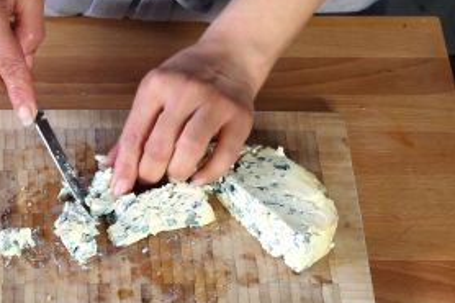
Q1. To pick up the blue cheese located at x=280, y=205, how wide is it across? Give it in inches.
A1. About 2.4 inches.

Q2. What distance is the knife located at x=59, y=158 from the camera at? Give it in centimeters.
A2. 143.6 centimeters or so.

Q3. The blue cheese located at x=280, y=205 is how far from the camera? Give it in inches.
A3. It's roughly 55.1 inches from the lens.

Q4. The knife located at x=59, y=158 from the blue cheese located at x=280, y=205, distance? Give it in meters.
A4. Approximately 0.168 meters.

